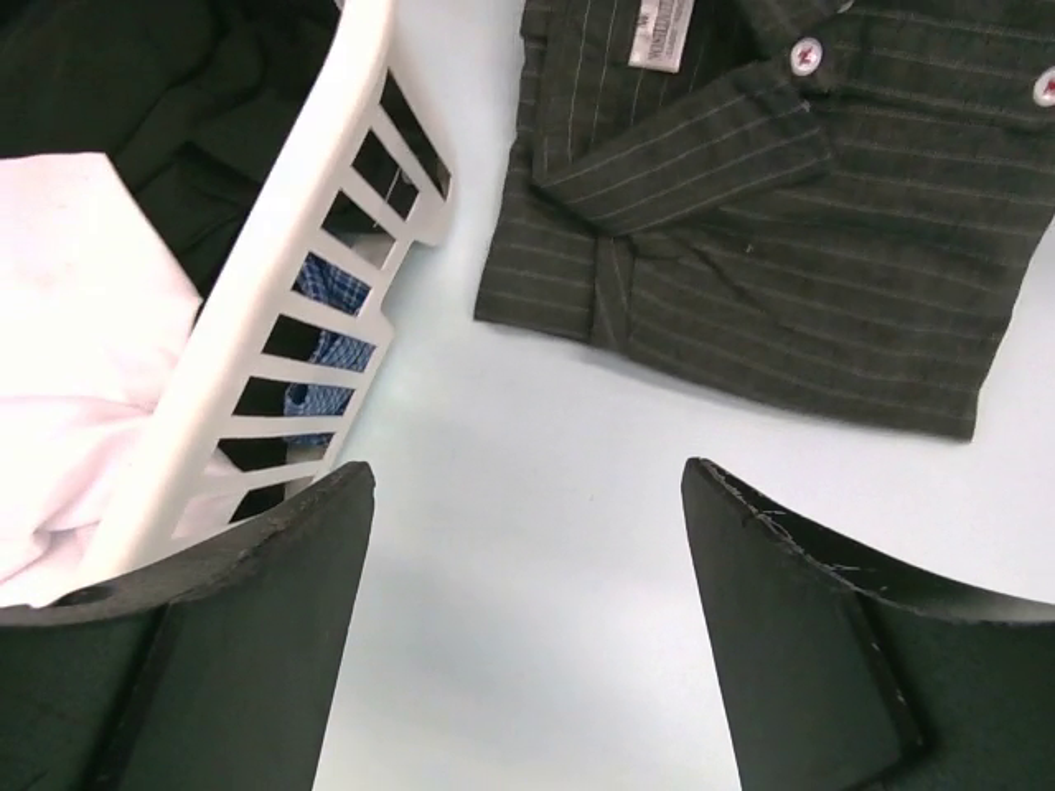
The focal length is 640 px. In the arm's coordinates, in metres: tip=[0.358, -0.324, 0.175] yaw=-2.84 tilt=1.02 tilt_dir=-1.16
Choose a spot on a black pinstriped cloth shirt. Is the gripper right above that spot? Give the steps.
Black pinstriped cloth shirt: at (800, 221)
Spot straight below the gripper: (592, 478)
Error right in the picture ≈ 0.094 m
Error up in the picture ≈ 0.108 m
Picture right, in the arm's axes = (cos(yaw), sin(yaw)) = (cos(-2.84), sin(-2.84)) = (-0.955, -0.297)
Picture up, in the arm's axes = (-sin(yaw), cos(yaw)) = (0.297, -0.955)
Move = error right × picture right + error up × picture up = 0.094 × (-0.955, -0.297) + 0.108 × (0.297, -0.955) = (-0.058, -0.131) m
Goal = tip + move = (0.358, -0.324) + (-0.058, -0.131) = (0.300, -0.455) m
Distance to move = √((-0.058)² + (-0.131)²) = 0.143 m
Lined up (within 0.02 m)? 0.143 ≥ 0.02, so no
